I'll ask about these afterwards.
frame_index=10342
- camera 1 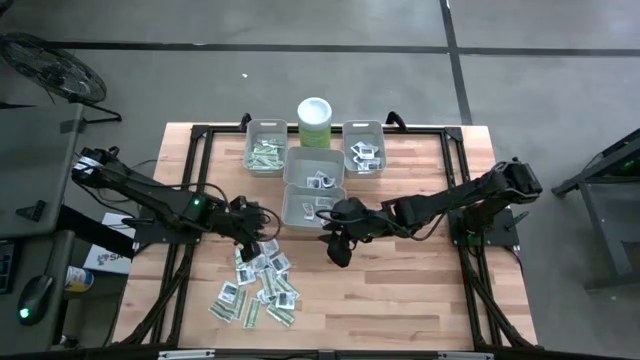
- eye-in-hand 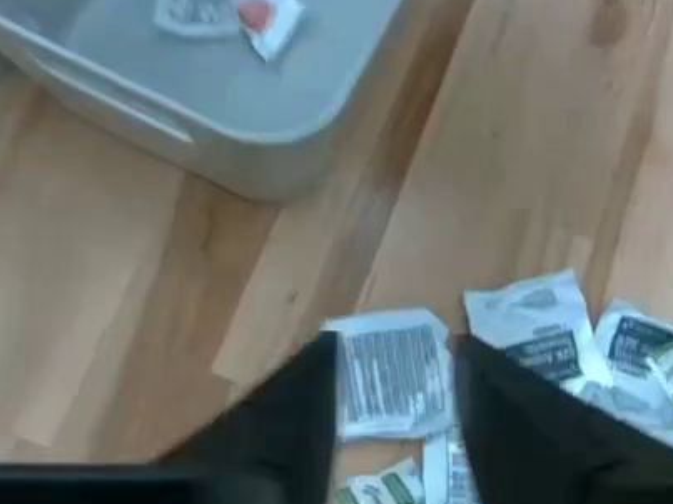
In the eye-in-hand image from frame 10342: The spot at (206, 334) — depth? 21.4 cm
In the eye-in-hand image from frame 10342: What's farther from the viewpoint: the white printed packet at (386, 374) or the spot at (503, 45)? the spot at (503, 45)
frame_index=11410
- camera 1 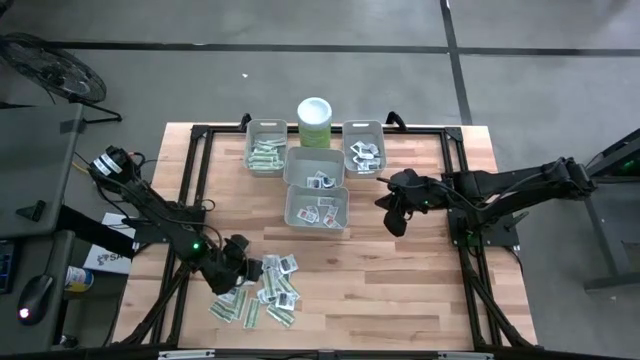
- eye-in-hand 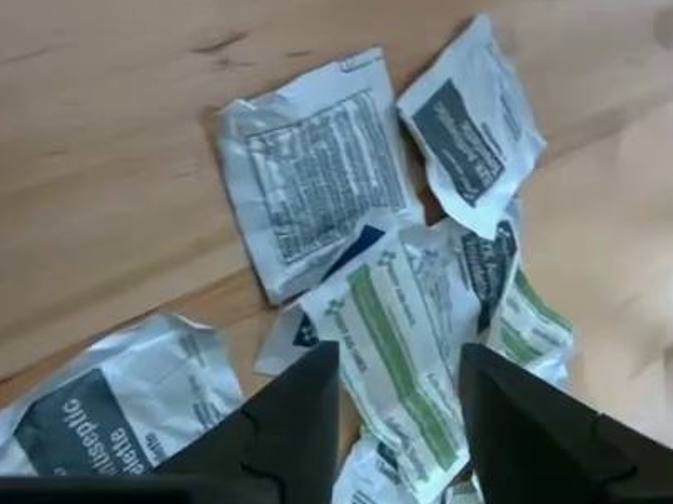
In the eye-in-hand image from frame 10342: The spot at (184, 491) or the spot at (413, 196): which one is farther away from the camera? the spot at (413, 196)
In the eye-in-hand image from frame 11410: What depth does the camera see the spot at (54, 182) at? 10.7 cm
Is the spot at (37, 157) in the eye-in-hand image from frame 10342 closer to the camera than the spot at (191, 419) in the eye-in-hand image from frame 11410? nope
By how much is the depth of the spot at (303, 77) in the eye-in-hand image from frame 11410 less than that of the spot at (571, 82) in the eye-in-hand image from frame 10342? 11.7 cm
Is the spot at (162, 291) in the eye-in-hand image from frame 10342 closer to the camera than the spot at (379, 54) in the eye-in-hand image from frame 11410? nope
